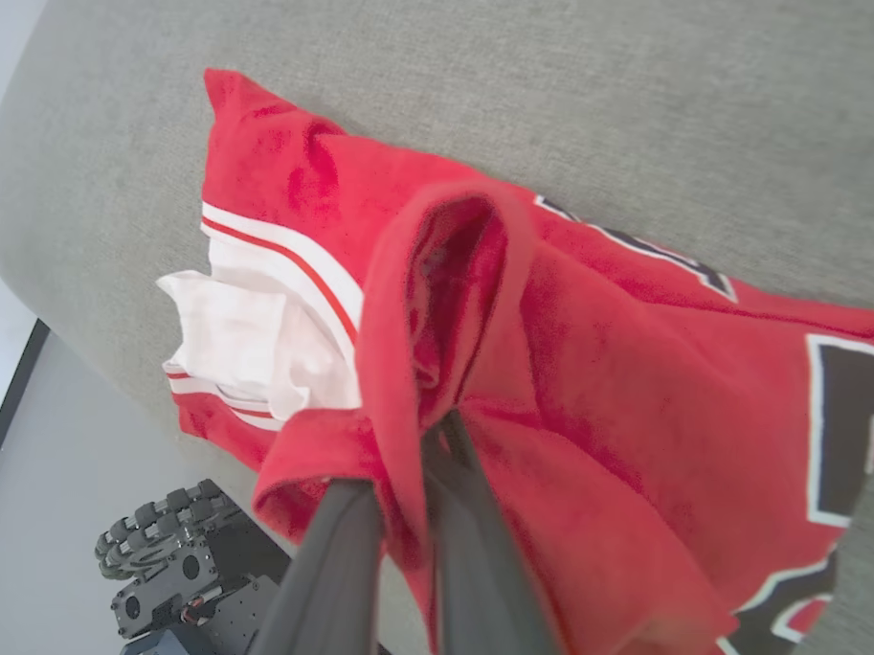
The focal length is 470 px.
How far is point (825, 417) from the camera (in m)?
0.134
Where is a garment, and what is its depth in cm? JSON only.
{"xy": [631, 454], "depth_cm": 14.0}
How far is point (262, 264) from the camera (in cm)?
20.6
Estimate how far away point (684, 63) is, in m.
0.165
